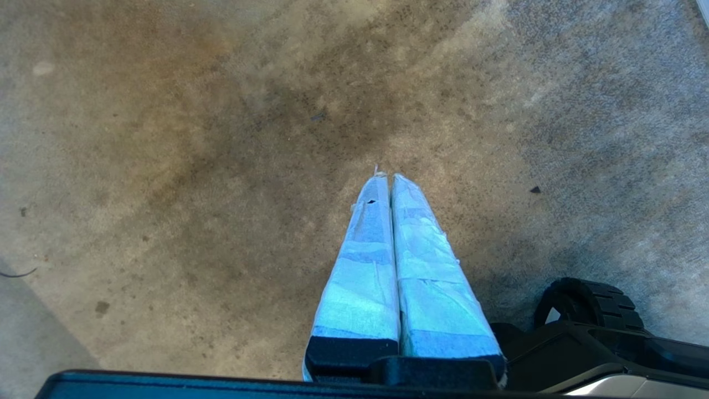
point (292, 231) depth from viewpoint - 52 centimetres.
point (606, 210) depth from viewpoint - 51 centimetres.
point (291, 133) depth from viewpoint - 48 centimetres.
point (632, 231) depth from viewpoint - 52 centimetres.
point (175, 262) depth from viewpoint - 53 centimetres.
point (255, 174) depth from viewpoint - 50 centimetres.
